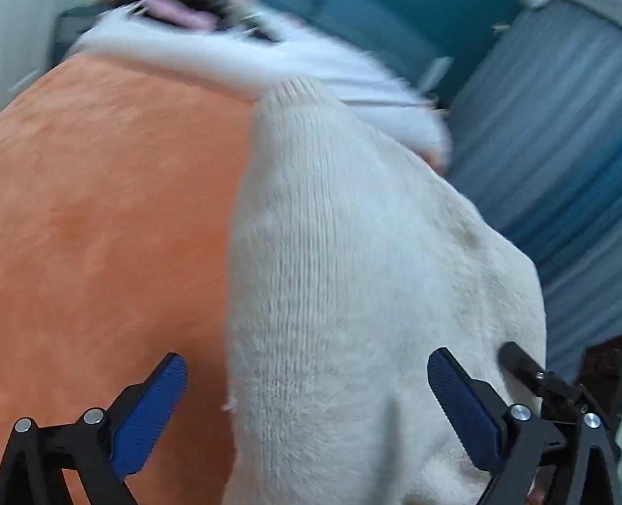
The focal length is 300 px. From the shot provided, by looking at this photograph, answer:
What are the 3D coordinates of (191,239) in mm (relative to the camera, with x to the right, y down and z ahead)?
(-179, -21, 421)

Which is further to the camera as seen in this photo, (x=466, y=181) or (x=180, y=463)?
(x=466, y=181)

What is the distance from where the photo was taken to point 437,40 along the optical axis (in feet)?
5.100

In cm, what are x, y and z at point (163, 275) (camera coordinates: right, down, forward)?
(-19.3, 2.8, 35.6)

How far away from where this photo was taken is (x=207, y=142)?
1.973 feet

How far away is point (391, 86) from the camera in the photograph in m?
1.285

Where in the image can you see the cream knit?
[353,265]

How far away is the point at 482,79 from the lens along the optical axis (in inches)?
69.98

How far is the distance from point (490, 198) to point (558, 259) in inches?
26.53

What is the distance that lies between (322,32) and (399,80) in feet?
1.978

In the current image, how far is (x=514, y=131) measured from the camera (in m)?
1.515

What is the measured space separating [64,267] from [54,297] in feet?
0.149

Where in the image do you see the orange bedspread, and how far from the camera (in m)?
(66,241), 0.296 m

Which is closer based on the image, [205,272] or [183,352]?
[183,352]

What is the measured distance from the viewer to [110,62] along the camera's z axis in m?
0.603

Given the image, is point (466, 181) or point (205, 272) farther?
point (466, 181)

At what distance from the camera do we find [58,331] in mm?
229

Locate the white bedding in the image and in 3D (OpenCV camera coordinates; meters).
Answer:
[305,63], at (-0.014, -0.681, 0.917)

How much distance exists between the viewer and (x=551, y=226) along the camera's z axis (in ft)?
4.028

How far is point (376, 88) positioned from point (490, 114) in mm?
1181
